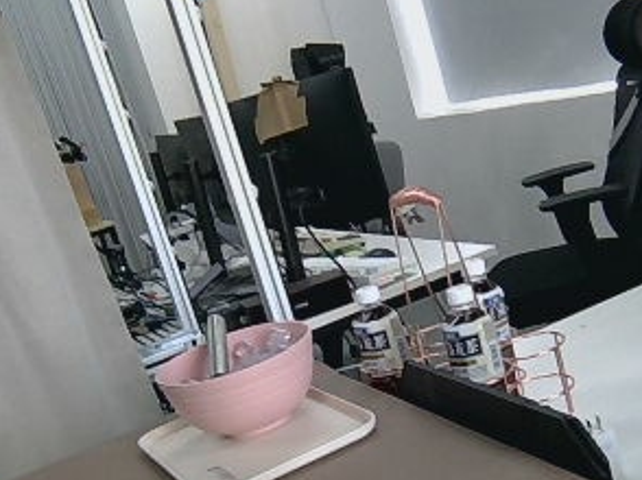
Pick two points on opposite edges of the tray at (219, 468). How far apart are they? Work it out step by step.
True size ≈ 26.1 cm
Edge pixels: (164, 468), (375, 421)
Size in the image = √((375 - 164)² + (468 - 421)²) = 216 px
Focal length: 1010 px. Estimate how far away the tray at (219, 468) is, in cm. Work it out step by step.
Distance = focal length · true size / size in the image = 1010 · 26.1 / 216 = 122.0 cm
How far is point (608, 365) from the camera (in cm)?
140.0
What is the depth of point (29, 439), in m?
1.863
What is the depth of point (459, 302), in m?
1.155
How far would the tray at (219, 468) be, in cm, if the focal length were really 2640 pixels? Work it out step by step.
Distance = focal length · true size / size in the image = 2640 · 26.1 / 216 = 319.0 cm
